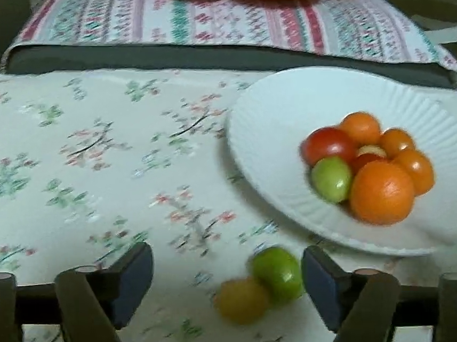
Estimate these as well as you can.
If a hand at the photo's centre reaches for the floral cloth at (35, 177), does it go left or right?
left
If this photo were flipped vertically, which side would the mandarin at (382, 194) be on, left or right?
right
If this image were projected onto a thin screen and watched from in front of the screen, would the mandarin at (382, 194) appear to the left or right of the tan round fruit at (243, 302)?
right
